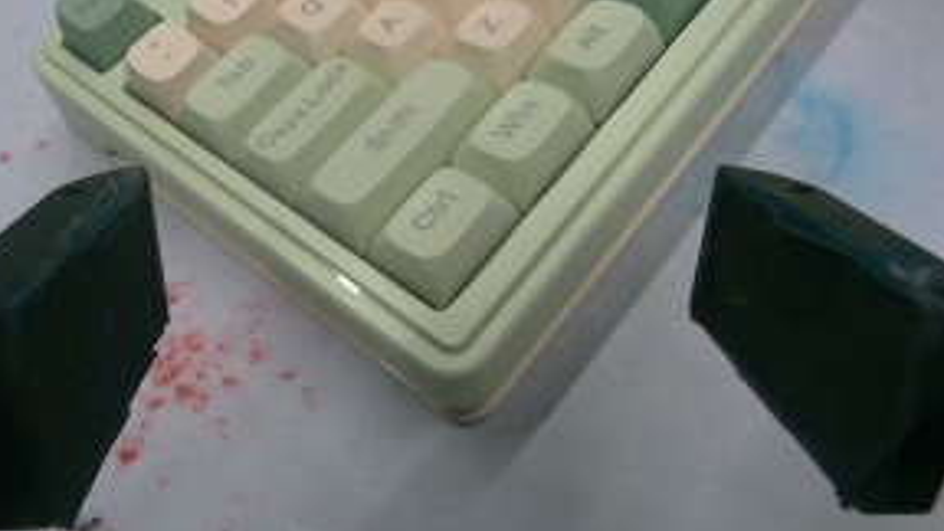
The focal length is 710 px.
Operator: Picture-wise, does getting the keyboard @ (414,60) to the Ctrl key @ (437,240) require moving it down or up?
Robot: down
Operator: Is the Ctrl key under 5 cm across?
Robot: yes
